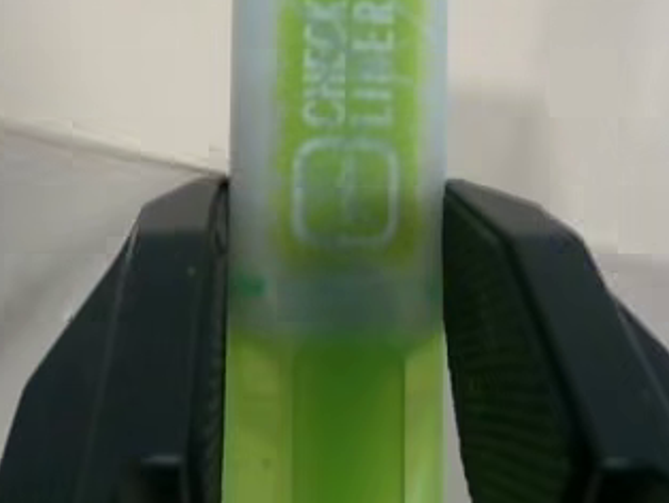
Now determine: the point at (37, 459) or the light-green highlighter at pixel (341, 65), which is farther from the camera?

The light-green highlighter at pixel (341, 65)

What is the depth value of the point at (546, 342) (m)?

Around 0.068 metres

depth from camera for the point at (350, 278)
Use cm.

Around 8.9 centimetres

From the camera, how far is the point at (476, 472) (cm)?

Around 8.2 centimetres

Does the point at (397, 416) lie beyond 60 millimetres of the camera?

Yes

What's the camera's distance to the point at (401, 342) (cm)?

Around 9.1 centimetres

